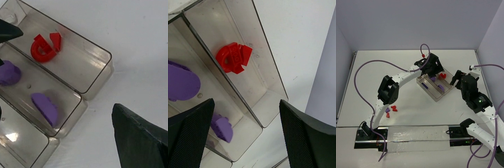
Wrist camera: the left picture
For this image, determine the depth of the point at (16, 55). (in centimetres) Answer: 43.6cm
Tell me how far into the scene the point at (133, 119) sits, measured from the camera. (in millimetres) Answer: 113mm
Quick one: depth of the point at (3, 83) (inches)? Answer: 15.6in
